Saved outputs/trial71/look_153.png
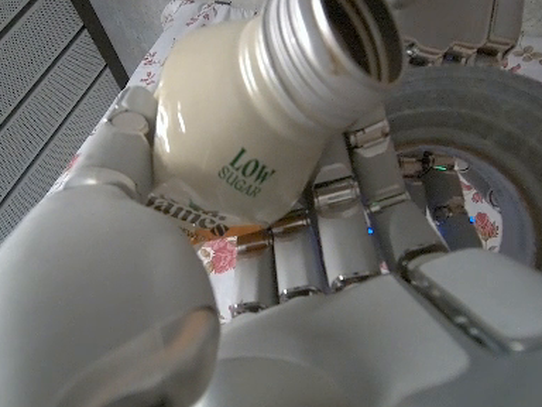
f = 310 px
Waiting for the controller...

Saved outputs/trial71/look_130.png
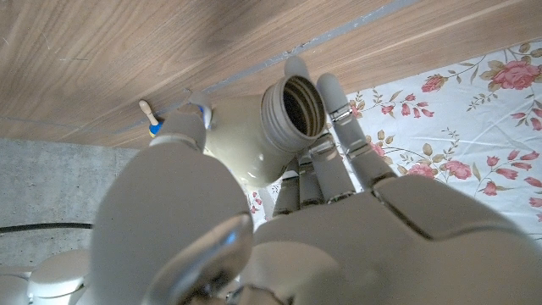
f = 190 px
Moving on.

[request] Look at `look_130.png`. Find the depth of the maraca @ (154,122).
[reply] Approximately 0.514m.
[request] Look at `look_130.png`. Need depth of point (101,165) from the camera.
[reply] Approximately 0.788m.
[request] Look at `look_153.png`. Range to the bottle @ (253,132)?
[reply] Approximately 0.088m.
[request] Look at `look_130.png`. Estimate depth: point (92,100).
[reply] Approximately 0.411m.
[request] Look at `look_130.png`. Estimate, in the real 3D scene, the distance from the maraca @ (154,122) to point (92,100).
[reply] Approximately 0.131m.
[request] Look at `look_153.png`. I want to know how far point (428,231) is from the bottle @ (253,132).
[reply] Approximately 0.060m.
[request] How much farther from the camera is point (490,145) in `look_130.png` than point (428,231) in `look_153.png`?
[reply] 0.281m.
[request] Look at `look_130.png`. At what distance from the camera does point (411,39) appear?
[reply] Approximately 0.322m.
